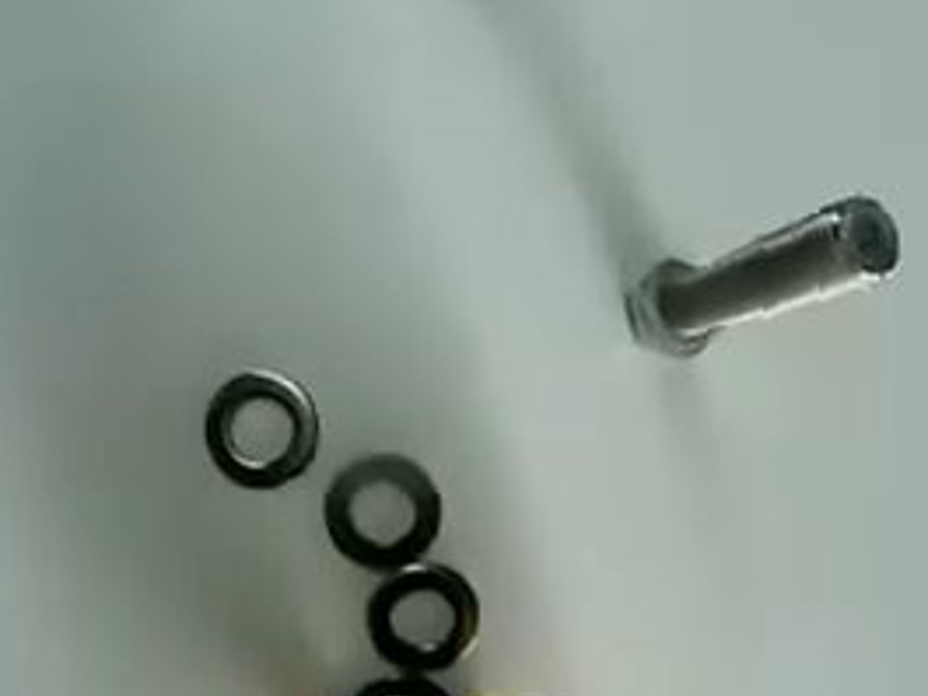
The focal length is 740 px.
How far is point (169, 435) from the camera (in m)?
0.126
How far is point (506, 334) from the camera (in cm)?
12.7
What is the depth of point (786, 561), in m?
0.125
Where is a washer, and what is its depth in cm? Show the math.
Location: (257, 382)
Opposite edges: (260, 372), (260, 487)
Span in the image = 487 − 372 = 115 px
Actual span ≈ 2.0 cm
Depth = focal length × actual span ÷ span in the image = 740 × 2.0 ÷ 115 = 12.9 cm
